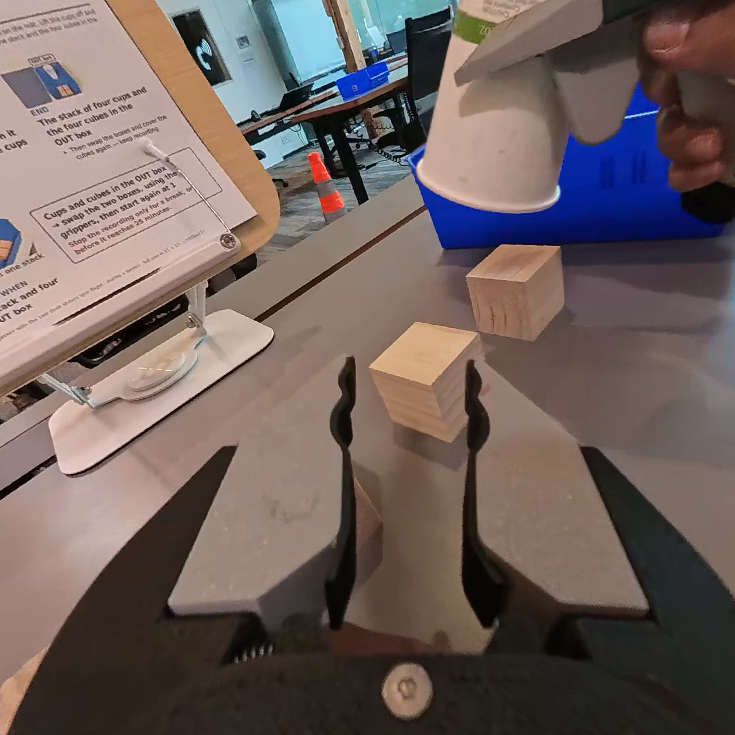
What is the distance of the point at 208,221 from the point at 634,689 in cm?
40.0

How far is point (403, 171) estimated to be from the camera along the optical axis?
13.649 feet

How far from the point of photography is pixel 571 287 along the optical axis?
0.340 meters

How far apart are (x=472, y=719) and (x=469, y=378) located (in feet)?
0.296

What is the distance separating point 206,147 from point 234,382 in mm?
202

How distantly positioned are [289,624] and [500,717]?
3.0cm

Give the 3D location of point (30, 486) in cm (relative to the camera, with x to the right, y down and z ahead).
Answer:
(-29.3, 10.7, 39.8)

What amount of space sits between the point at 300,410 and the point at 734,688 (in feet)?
0.303

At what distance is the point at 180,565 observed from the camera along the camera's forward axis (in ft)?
0.228

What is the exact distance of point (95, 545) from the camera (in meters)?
0.304

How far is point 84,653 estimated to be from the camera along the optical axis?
59 millimetres

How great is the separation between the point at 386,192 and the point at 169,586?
2.564 feet

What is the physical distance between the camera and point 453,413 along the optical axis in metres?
0.251

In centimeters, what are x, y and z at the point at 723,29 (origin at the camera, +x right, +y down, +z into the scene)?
(13.5, -12.7, 15.4)

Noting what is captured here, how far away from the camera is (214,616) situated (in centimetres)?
6.2

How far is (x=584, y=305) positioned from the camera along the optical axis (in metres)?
0.315

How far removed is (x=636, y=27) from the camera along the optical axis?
0.172 meters

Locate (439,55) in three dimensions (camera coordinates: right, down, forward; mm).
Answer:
(480, -1954, 2768)
